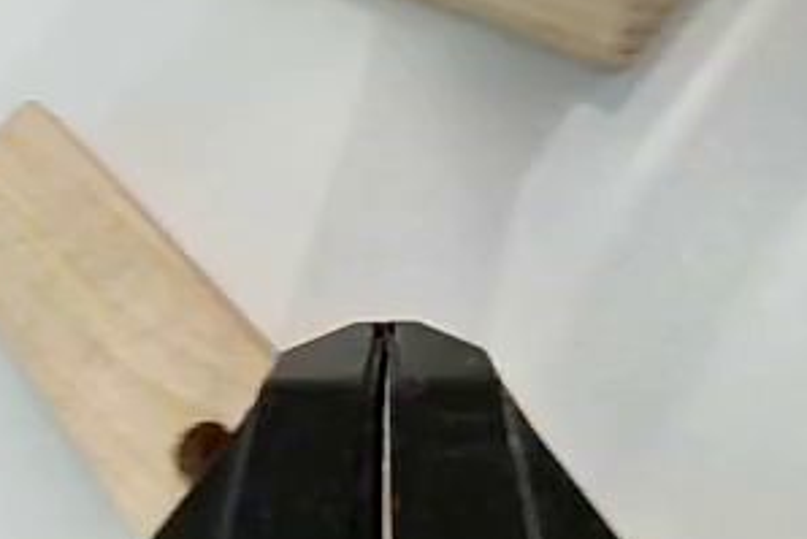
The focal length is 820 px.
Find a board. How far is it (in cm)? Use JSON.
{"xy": [136, 353], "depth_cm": 14.8}
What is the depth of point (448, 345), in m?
0.085
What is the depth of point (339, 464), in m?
0.067
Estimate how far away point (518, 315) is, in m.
0.143
